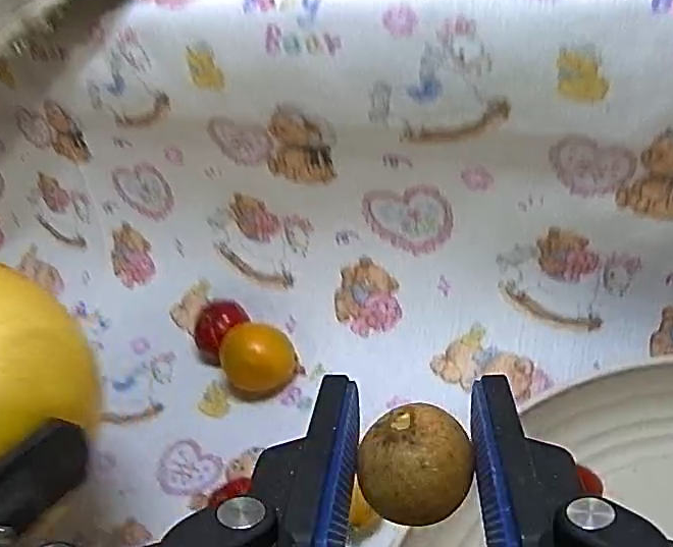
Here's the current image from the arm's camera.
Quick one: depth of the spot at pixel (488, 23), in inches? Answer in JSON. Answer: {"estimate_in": 7}
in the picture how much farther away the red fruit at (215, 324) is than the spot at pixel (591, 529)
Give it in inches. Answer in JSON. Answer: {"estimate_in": 8}
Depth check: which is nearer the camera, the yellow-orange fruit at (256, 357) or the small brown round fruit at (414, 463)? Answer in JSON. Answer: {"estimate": "small brown round fruit"}
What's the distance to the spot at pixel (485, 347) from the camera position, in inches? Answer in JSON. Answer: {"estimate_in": 10}
